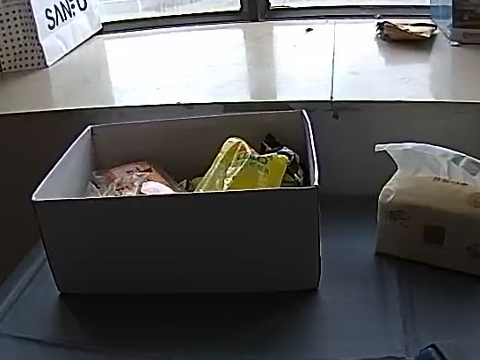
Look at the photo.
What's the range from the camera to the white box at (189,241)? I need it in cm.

53.8 cm.

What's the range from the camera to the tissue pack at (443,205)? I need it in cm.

50.5 cm.

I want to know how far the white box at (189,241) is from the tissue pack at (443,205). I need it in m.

0.263 m.

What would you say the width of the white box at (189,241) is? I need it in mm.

285 mm.

